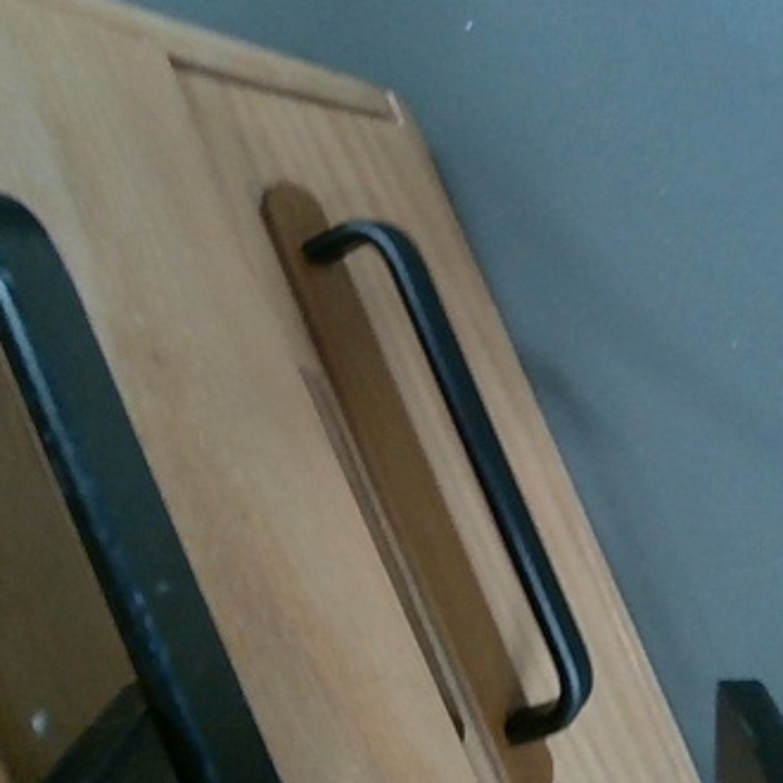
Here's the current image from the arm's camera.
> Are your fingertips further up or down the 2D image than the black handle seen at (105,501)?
Down
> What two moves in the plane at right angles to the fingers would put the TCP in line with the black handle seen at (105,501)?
Left: 53mm; up: 35mm
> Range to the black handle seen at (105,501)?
146mm
